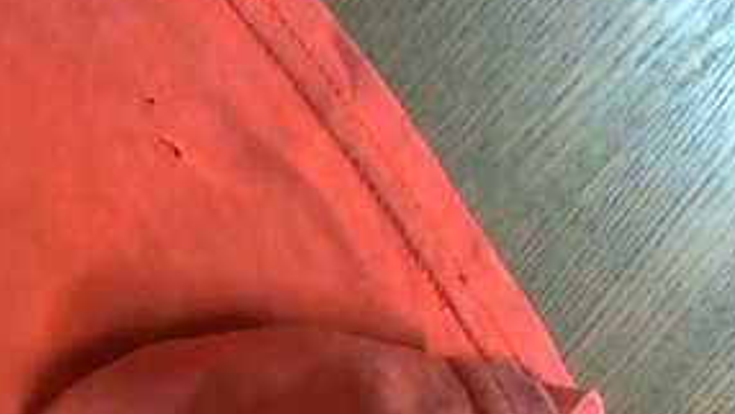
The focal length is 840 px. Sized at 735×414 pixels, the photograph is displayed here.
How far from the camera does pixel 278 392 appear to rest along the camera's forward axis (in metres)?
0.156

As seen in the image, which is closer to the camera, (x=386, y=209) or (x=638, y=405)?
(x=386, y=209)

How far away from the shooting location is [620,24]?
0.195 meters

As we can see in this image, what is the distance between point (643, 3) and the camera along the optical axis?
0.638 feet

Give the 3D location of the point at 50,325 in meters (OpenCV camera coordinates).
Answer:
(-0.075, 0.028, 0.187)

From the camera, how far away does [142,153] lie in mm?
182

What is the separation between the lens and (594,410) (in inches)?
7.96

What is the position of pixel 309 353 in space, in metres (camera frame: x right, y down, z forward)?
(-0.012, 0.029, 0.165)

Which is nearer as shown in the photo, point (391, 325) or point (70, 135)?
point (70, 135)

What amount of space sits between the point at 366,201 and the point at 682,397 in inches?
3.73

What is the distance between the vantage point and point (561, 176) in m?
0.201

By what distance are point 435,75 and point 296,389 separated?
0.076m

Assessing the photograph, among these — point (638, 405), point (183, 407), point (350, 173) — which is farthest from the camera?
point (638, 405)

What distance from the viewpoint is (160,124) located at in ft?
0.595

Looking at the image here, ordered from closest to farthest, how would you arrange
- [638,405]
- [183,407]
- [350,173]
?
1. [183,407]
2. [350,173]
3. [638,405]

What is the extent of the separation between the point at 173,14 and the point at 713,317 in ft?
0.472

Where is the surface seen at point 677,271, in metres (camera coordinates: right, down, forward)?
(0.070, 0.016, 0.212)

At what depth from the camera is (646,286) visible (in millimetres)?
211

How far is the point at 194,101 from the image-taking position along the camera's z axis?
18.1 centimetres

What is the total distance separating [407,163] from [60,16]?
8.1 centimetres

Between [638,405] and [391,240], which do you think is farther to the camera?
[638,405]

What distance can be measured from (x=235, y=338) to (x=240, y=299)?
0.019 m

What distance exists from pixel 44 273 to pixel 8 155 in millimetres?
29
